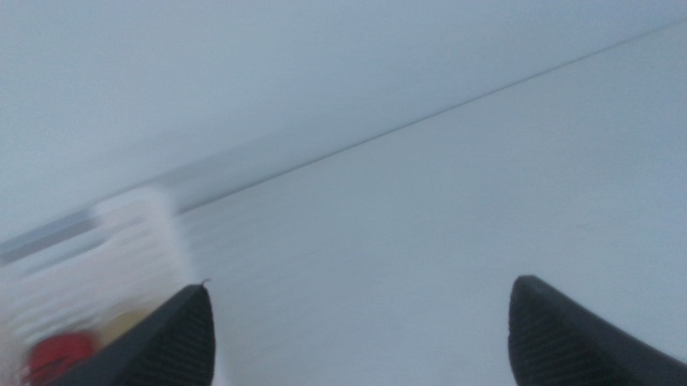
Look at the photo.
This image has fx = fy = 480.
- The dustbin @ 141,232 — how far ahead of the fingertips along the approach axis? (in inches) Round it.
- 13 in
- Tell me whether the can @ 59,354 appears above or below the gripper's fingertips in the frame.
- below
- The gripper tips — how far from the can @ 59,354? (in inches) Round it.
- 16 in
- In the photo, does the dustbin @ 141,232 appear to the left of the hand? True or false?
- true
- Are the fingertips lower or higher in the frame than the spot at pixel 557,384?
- higher
